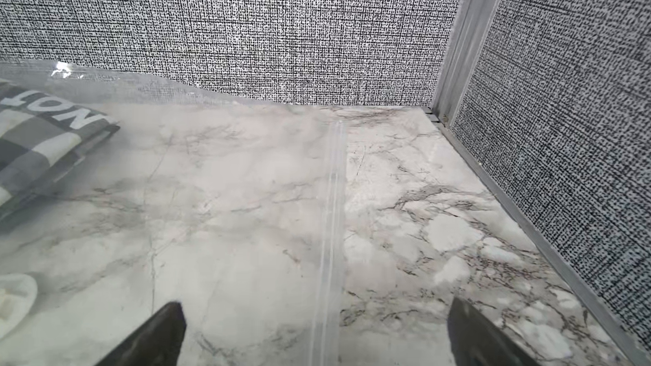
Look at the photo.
How far the fingers are from the shirt @ (0, 150)? ~13.1 inches.
